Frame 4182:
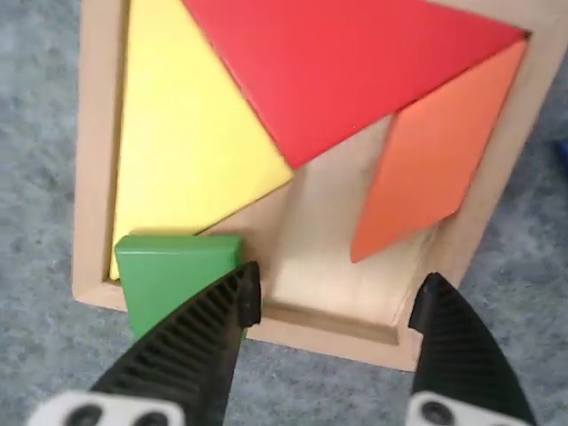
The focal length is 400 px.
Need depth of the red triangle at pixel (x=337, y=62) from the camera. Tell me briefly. Depth: 4.1 inches.
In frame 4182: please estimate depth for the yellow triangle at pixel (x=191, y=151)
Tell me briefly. Estimated at 4.5 inches.
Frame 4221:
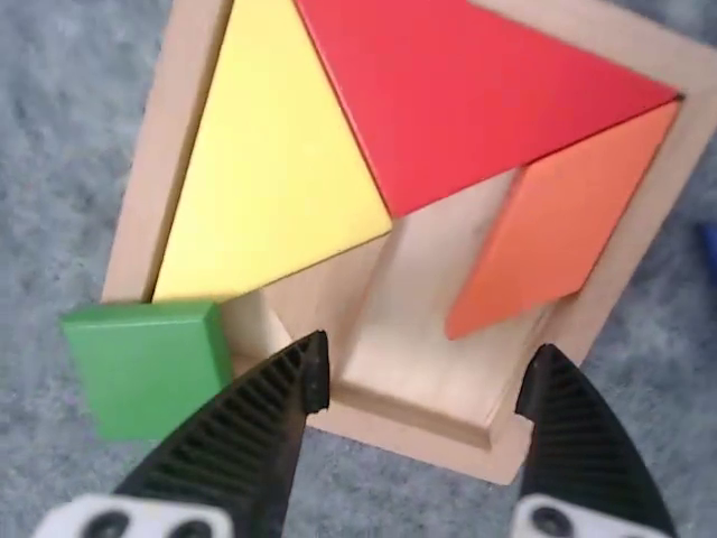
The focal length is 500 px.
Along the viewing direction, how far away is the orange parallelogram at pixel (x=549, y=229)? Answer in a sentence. The camera is 4.8 inches from the orange parallelogram at pixel (x=549, y=229).
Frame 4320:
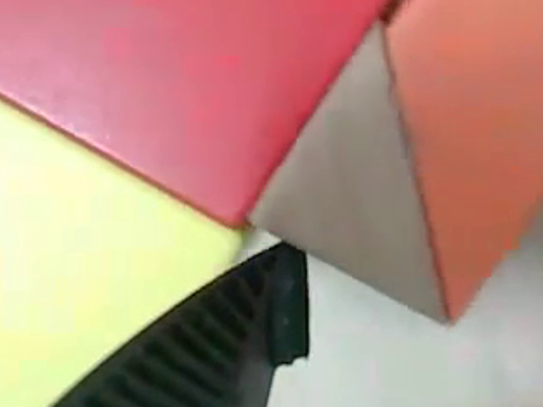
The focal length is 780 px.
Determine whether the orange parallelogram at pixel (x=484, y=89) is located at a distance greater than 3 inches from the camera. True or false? True.
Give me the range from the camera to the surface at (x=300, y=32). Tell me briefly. About 4.6 inches.
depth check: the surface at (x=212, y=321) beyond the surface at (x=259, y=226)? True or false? False.
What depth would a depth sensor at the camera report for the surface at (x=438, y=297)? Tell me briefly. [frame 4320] Depth: 5.0 inches.
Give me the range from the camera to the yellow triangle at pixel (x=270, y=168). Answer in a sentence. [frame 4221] I'd estimate 4.6 inches.
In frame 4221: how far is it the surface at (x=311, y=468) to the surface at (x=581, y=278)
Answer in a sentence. It's about 3.7 inches.
